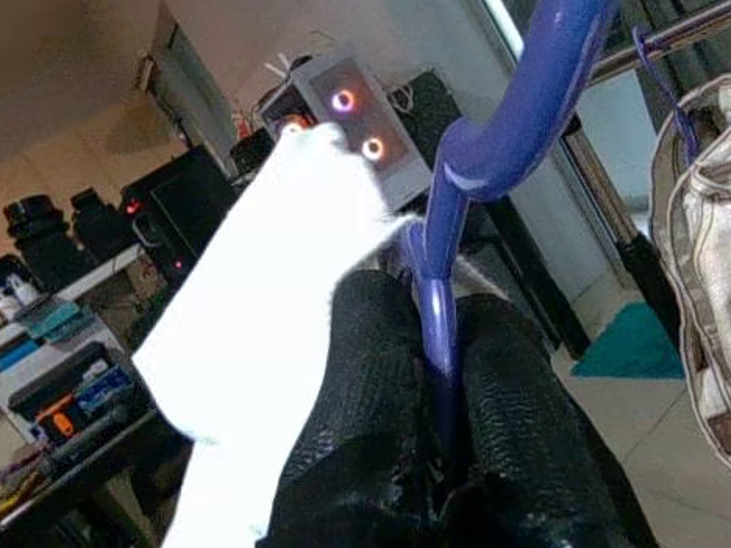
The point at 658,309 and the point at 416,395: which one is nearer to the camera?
The point at 416,395.

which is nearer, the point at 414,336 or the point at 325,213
The point at 414,336.

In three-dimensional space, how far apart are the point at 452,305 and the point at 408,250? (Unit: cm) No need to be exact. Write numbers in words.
Two centimetres.

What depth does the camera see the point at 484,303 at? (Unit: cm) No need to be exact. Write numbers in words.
Nine centimetres.

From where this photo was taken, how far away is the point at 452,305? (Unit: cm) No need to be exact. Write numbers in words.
Eight centimetres.

